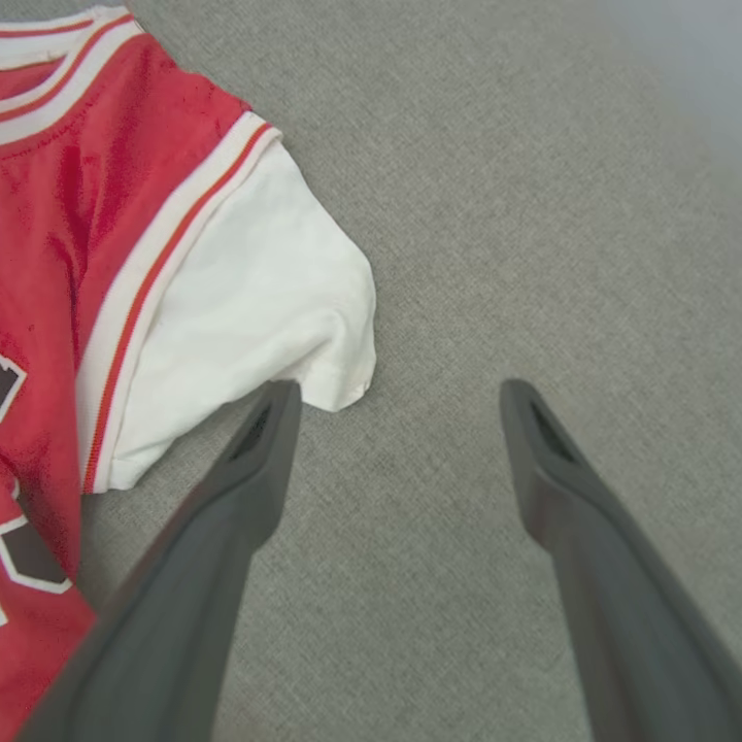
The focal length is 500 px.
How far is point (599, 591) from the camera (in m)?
0.065
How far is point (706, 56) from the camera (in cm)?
38.8
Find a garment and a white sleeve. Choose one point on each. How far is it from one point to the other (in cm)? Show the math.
Garment: at (65, 261), depth ≈ 18.4 cm
White sleeve: at (267, 305), depth ≈ 19.9 cm
Offset in the image plane ≈ 7.3 cm
Depth offset = 19.9 − 18.4 = 1.5 cm
Total distance = √(offset in the image plane² + depth offset²) = √(7.3² + 1.5²) = 7.5 cm
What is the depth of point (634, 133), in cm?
25.8
